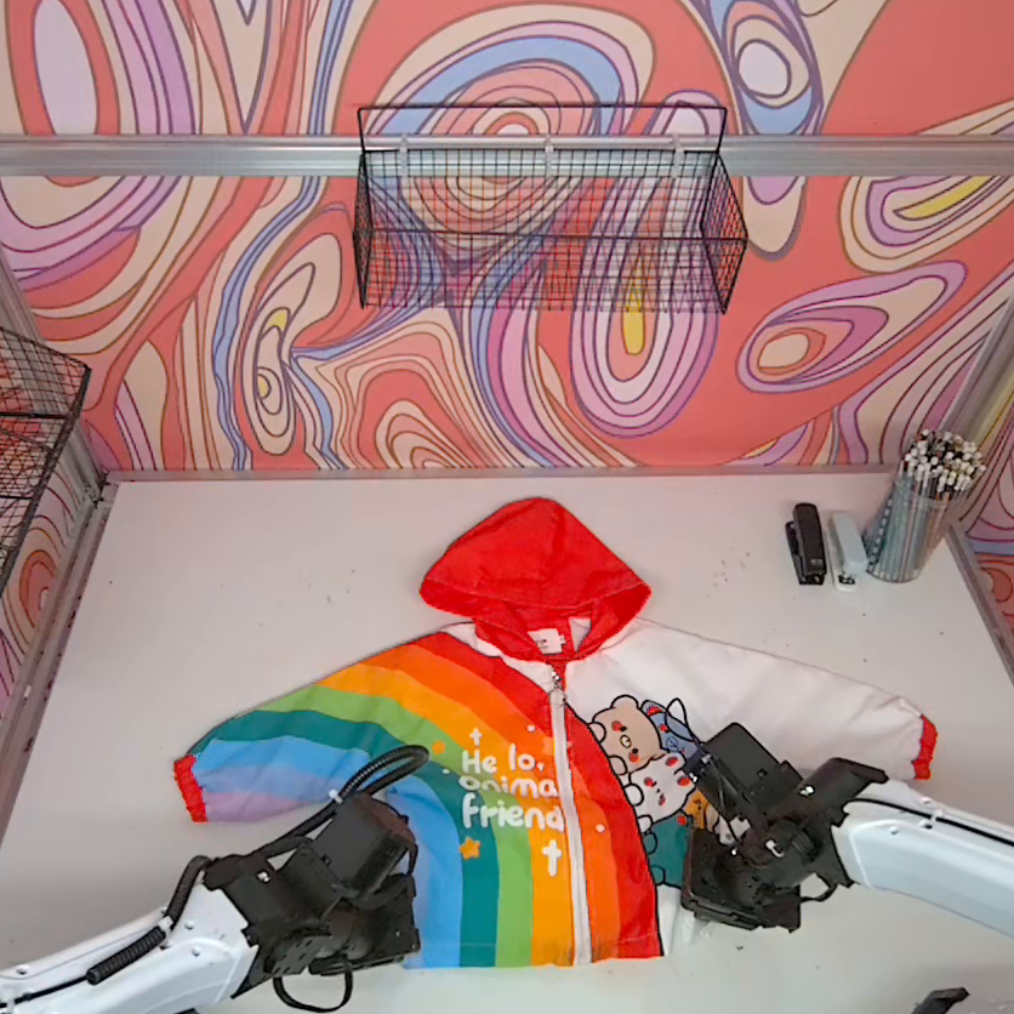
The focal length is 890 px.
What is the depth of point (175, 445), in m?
1.227
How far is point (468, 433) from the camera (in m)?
1.222
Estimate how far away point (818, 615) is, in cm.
108.6
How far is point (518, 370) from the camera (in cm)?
114.9
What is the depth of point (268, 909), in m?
0.602
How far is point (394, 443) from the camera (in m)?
1.229
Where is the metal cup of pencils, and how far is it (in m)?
(903, 525), 1.047 m
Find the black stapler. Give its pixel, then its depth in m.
(804, 533), 1.114 m
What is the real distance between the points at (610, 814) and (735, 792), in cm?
21.2
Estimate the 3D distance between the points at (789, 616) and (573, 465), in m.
0.362
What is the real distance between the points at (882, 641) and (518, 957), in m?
0.578
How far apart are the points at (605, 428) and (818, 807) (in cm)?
69.3
